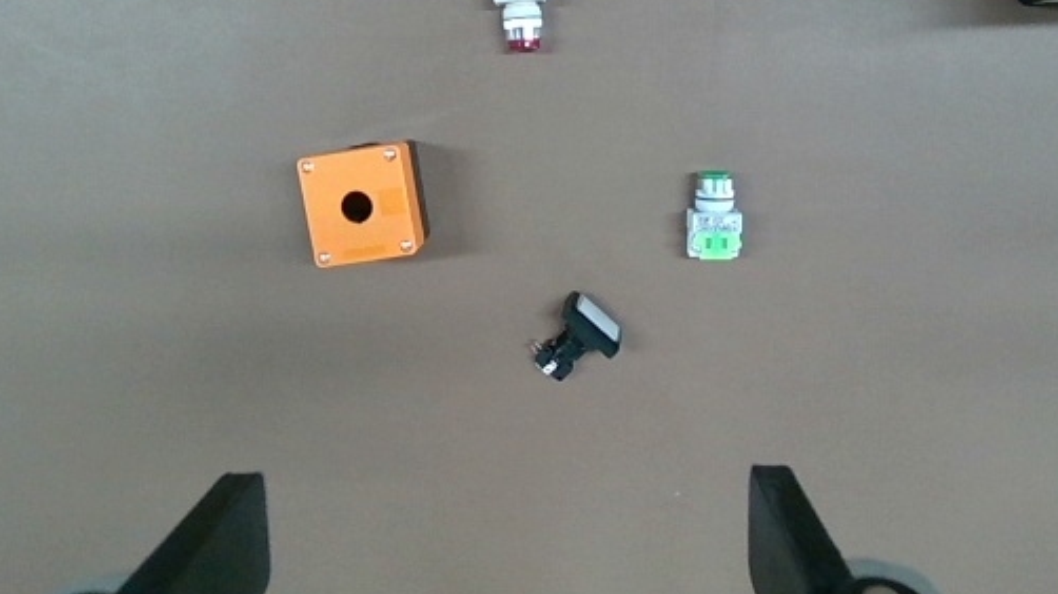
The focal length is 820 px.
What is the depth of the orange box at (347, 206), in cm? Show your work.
Actual size ~ 7.9 cm
Edge pixels: (306, 213), (420, 195)
Apparent size = sqrt((420 - 306)**2 + (213 - 195)**2) = 115 px
Depth = focal length * actual size / apparent size = 820 * 7.9 / 115 = 56.3 cm
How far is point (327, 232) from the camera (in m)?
0.561
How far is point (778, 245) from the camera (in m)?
0.627
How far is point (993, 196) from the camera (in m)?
0.624
